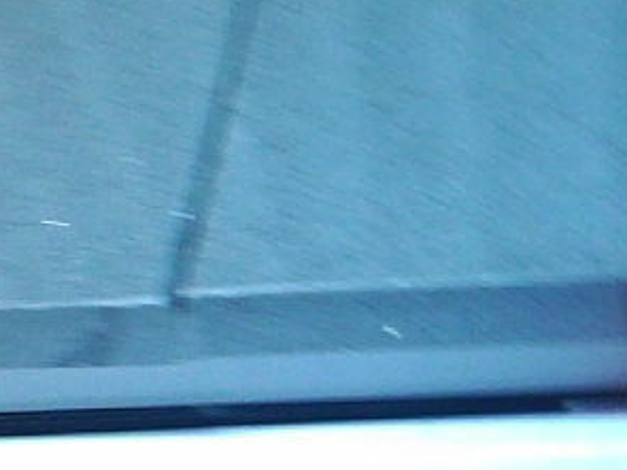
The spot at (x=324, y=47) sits 62.4cm from the camera.
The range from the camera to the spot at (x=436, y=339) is 46.7cm.
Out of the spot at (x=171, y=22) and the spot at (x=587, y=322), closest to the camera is the spot at (x=587, y=322).
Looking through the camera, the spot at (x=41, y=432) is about 54.0cm away.
